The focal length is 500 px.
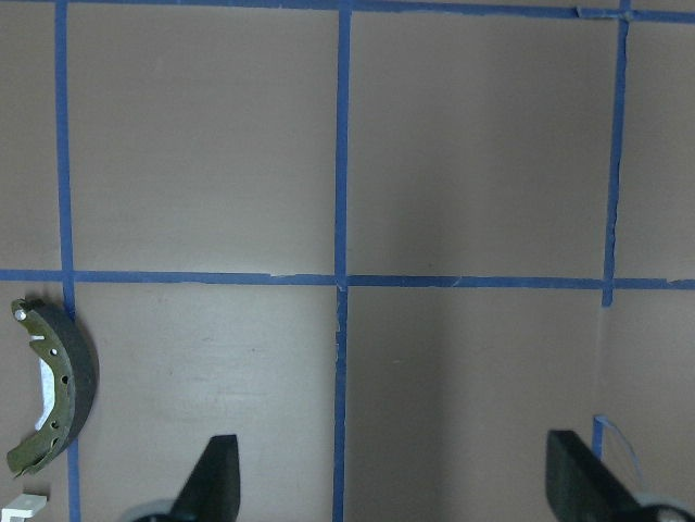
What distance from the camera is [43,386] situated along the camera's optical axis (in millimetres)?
445

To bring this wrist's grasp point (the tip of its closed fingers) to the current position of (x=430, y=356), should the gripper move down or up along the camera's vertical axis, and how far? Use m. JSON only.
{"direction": "down", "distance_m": 0.027}

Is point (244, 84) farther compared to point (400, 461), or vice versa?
point (400, 461)

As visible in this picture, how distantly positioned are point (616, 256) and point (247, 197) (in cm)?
33.5

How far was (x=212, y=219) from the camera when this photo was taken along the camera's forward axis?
442mm

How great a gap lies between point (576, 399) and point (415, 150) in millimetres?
272

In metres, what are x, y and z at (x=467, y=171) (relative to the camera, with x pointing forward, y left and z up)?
(0.445, -0.103, 0.081)

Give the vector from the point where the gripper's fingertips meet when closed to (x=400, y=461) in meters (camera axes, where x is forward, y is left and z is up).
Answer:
(0.305, -0.033, -0.126)

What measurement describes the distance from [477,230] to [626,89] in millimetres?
180

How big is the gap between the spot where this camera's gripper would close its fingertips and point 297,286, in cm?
29.7

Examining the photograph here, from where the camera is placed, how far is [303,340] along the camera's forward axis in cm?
45.3

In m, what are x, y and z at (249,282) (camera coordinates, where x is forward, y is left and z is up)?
(0.447, 0.090, -0.017)

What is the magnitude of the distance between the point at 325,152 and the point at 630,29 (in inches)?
11.35

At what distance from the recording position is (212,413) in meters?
0.456

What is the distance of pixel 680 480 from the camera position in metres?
0.476

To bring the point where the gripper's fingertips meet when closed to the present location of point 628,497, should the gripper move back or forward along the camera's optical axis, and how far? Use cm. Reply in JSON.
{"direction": "back", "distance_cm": 4.9}

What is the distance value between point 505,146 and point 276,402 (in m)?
0.307

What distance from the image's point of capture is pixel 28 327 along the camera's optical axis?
428 millimetres

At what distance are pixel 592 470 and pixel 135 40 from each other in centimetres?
45.7

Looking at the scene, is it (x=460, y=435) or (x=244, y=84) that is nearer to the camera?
(x=244, y=84)

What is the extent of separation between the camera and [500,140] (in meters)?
0.444

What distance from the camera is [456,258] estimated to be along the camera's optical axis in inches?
17.77

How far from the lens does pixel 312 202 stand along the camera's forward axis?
0.443m

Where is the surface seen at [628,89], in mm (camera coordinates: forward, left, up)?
(444, -245, 153)
